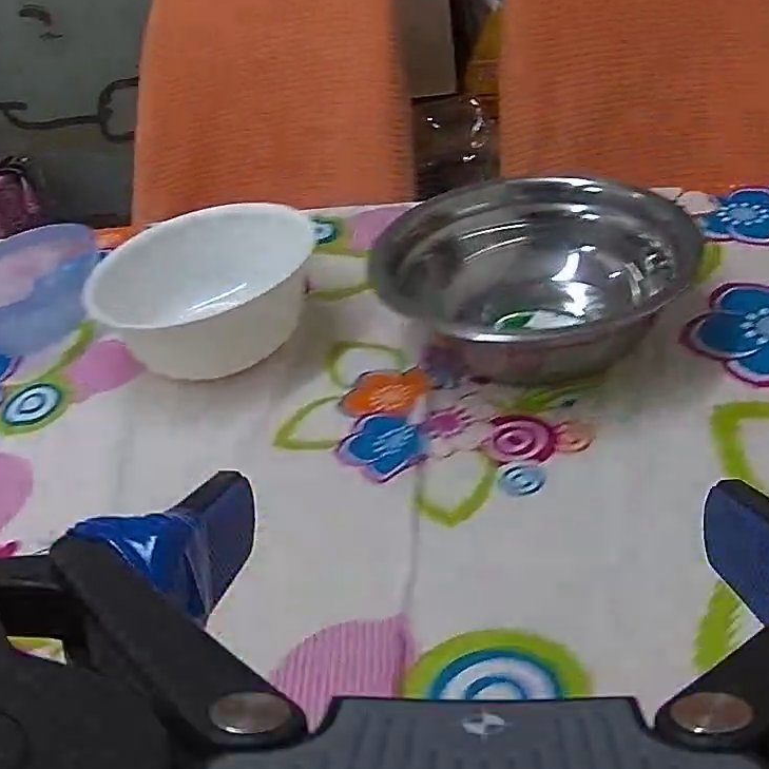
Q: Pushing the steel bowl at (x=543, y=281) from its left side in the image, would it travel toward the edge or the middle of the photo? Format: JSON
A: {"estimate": "the edge"}
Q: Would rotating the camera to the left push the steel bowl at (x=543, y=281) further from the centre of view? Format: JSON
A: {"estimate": "yes"}
